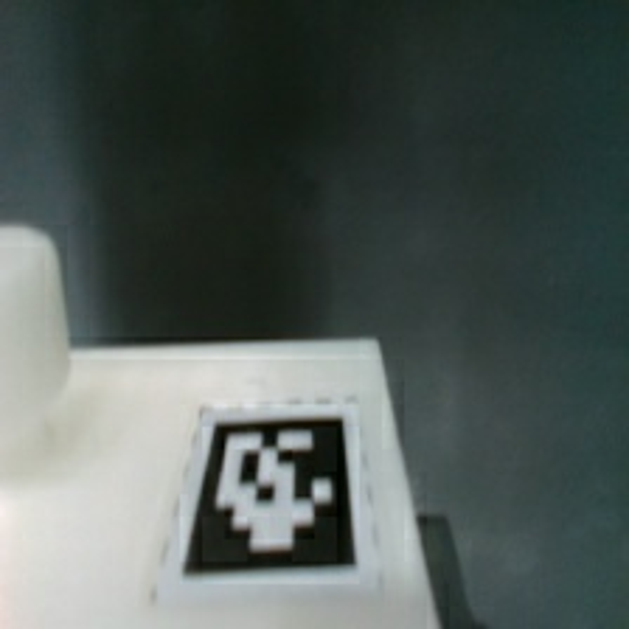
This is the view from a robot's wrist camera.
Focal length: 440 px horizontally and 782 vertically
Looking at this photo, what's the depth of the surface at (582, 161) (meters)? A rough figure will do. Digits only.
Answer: 0.13
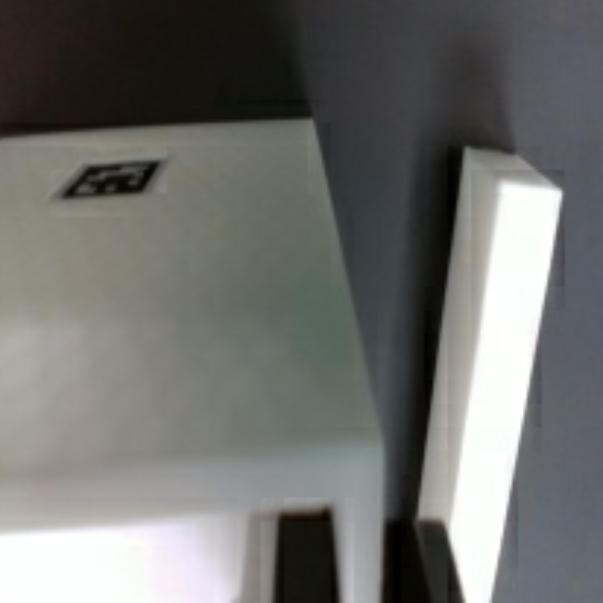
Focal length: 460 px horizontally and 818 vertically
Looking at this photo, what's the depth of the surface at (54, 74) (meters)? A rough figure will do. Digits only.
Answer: 0.16
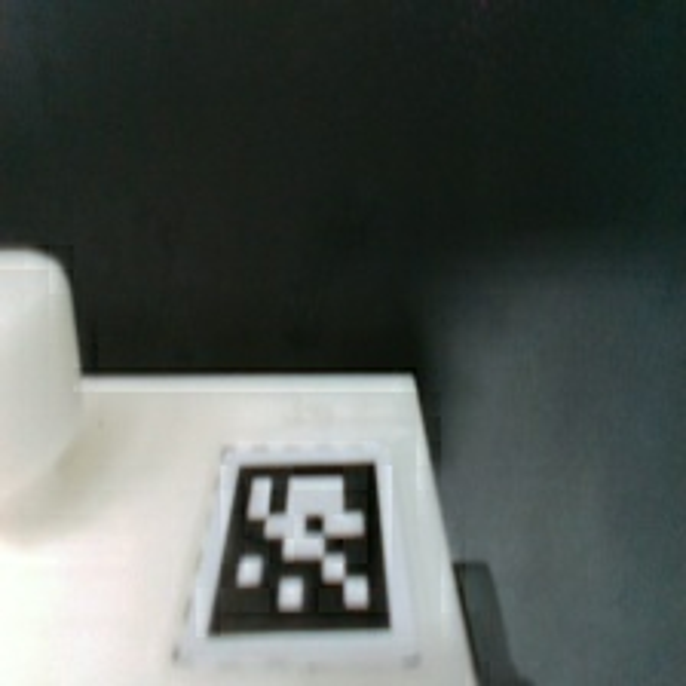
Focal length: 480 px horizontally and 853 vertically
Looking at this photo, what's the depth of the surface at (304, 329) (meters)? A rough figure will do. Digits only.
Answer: 0.09
